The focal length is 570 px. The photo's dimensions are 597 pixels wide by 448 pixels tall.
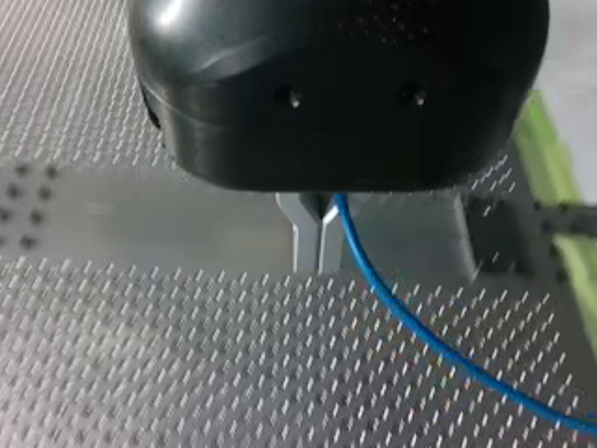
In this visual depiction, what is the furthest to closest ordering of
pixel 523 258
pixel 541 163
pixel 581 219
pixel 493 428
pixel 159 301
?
pixel 541 163, pixel 581 219, pixel 523 258, pixel 159 301, pixel 493 428

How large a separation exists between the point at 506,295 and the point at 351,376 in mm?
171

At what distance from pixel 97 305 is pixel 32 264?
76mm

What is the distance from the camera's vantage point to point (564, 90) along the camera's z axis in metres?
0.737

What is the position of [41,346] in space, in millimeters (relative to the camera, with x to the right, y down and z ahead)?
(-209, 100, 452)

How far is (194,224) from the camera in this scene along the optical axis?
1.781 feet

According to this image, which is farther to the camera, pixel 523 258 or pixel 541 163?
pixel 541 163

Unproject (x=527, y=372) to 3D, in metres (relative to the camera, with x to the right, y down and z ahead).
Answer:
(0.192, 0.125, 0.485)

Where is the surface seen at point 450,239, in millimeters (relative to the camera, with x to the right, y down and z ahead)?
(149, 16, 565)

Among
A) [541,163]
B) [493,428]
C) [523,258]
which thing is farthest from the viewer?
[541,163]

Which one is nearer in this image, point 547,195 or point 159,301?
point 159,301

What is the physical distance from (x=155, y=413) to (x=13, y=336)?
0.136 m

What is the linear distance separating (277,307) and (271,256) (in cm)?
5.4

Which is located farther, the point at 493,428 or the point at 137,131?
the point at 137,131

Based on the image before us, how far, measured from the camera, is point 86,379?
43.9cm

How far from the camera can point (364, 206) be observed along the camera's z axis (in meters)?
0.581

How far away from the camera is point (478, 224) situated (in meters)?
0.574

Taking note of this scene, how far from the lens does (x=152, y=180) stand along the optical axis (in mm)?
573

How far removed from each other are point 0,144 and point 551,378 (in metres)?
0.570

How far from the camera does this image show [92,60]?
68.0cm

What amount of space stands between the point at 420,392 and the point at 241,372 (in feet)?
0.481

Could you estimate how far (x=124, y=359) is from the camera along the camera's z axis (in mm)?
452

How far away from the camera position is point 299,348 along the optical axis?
47.6 centimetres
